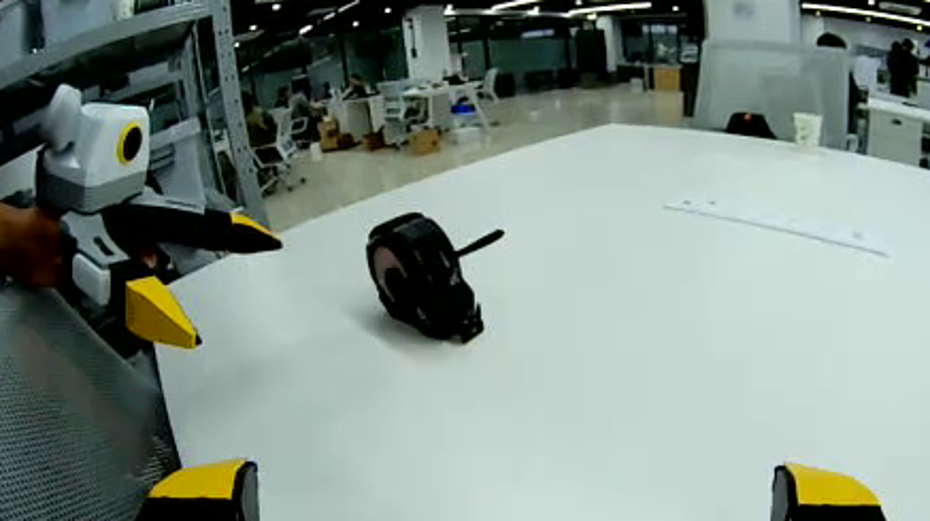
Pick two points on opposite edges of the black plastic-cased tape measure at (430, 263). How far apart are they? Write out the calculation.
Actual span ≈ 8.2 cm
Edges: (417, 327), (438, 225)
Span in the image = sqrt((438 - 417)^2 + (327 - 225)^2) = 104 px
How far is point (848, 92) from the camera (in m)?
0.89
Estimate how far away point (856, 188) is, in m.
0.59
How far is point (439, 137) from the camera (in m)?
4.83
